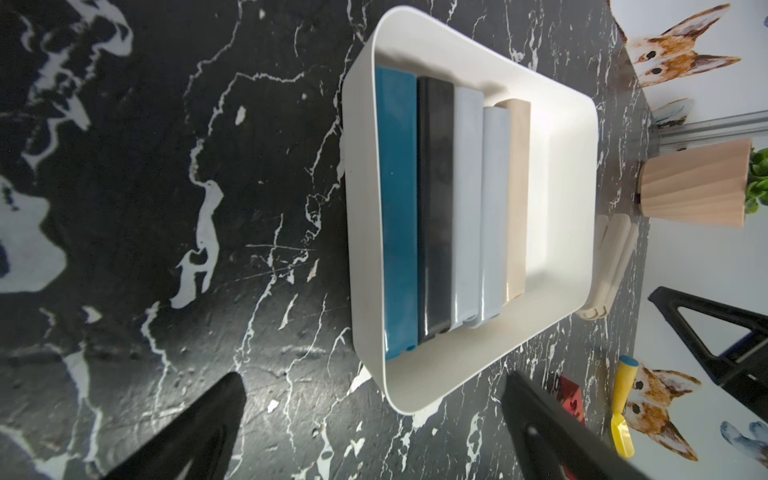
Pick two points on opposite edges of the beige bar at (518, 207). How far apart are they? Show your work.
Real size ~ 13.1 cm
Edge pixels: (513, 98), (522, 293)
Apparent size = sqrt((522 - 513)**2 + (293 - 98)**2) = 195 px
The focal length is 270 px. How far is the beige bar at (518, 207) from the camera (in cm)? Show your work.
Distance from the camera = focal length * real size / apparent size = 270 * 13.1 / 195 = 18.1 cm
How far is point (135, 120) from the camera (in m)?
0.102
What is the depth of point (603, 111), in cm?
37.9
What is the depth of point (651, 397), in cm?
54.9
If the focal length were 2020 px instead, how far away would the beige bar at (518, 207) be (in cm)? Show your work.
Distance from the camera = focal length * real size / apparent size = 2020 * 13.1 / 195 = 135.7 cm
